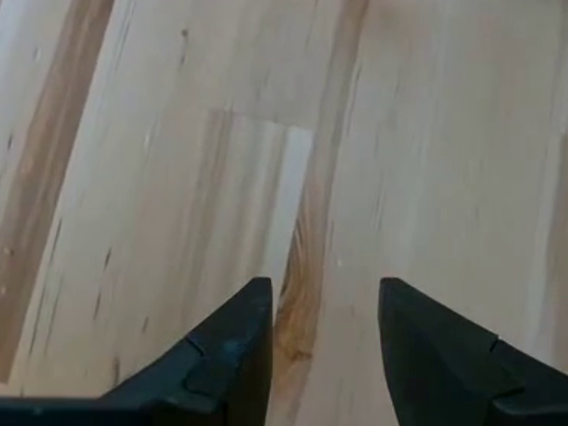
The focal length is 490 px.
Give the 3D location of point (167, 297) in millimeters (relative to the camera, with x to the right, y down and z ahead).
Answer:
(-42, 31, 177)

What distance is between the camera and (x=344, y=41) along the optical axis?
7.61 inches

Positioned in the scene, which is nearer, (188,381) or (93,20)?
(188,381)

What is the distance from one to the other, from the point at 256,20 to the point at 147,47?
4.4 cm

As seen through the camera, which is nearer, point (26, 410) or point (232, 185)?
point (26, 410)

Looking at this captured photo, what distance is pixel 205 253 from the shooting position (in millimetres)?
180

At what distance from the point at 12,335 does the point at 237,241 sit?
8.7cm

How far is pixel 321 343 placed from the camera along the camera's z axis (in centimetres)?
17.6

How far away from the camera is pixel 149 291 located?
0.18 m

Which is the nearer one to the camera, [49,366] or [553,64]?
[49,366]

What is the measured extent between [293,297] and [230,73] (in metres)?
0.09

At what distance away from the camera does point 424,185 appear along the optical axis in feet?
0.61

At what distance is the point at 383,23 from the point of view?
0.20m

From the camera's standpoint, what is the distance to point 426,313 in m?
0.09

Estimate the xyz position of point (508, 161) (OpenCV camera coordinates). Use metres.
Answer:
(0.086, -0.020, 0.187)

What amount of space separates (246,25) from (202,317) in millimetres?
114

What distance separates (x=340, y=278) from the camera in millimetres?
179

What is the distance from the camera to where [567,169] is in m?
0.19

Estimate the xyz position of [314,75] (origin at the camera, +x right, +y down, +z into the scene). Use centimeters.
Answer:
(1.2, -5.3, 19.1)

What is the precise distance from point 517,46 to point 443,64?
0.103 ft

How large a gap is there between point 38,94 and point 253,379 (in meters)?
0.16

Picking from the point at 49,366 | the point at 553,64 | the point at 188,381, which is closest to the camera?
the point at 188,381

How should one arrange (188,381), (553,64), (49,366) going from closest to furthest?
(188,381) < (49,366) < (553,64)
